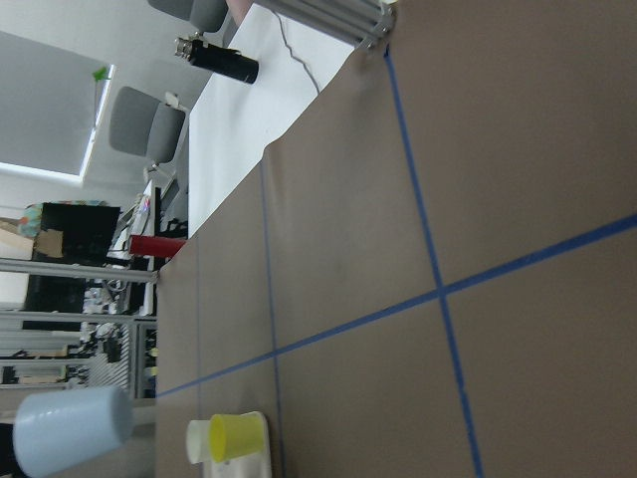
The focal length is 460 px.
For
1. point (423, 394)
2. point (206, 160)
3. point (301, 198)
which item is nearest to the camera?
point (423, 394)

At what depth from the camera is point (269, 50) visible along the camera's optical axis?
1.263 m

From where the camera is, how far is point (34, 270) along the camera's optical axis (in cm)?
136.1

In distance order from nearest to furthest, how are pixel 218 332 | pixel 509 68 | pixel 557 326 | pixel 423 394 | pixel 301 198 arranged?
1. pixel 557 326
2. pixel 509 68
3. pixel 423 394
4. pixel 301 198
5. pixel 218 332

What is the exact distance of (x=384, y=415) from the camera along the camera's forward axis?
0.559m

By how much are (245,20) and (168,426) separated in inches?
48.92

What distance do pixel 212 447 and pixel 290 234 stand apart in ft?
1.324

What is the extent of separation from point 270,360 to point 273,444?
0.138 m

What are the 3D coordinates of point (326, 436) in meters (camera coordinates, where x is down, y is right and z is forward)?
(0.283, 0.010, 0.653)

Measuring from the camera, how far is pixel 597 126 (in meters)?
0.384

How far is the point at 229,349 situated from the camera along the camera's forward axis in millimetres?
984

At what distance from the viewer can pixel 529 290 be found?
1.375 ft

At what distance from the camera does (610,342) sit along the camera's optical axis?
0.356 meters

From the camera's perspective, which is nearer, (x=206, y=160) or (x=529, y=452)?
(x=529, y=452)

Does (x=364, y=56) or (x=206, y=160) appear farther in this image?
(x=206, y=160)

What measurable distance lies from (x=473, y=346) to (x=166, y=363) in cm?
112.6

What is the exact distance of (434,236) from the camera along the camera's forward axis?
0.524 m

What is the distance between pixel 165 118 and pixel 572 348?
3.004m

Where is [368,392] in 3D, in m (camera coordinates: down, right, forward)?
(0.199, 0.063, 0.588)

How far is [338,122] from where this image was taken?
0.723 m

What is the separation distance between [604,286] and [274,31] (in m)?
1.121

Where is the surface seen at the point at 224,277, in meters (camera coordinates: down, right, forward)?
(0.092, -0.219, 1.059)

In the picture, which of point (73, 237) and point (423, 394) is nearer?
point (423, 394)
